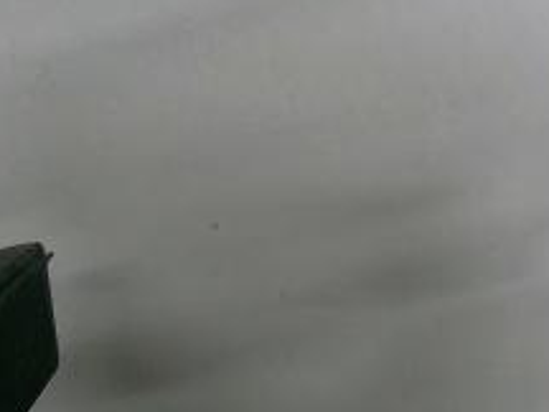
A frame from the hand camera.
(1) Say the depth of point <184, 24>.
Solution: I'd estimate 108 millimetres.
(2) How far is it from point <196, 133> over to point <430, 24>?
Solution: roughly 52 millimetres
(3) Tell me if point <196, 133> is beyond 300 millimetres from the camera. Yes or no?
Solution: No.
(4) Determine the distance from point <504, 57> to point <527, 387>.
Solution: About 75 millimetres apart.
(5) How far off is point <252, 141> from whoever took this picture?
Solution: Approximately 113 millimetres.
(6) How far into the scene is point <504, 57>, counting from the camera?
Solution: 116 millimetres or so.
